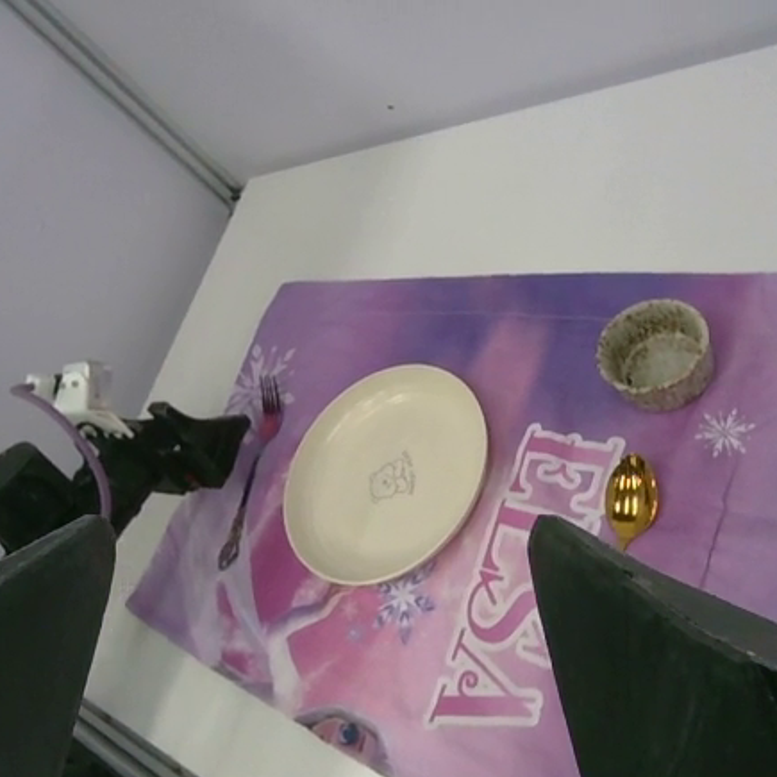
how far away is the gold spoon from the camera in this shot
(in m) 0.449
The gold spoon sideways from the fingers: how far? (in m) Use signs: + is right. +0.195
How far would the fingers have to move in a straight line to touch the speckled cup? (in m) 0.428
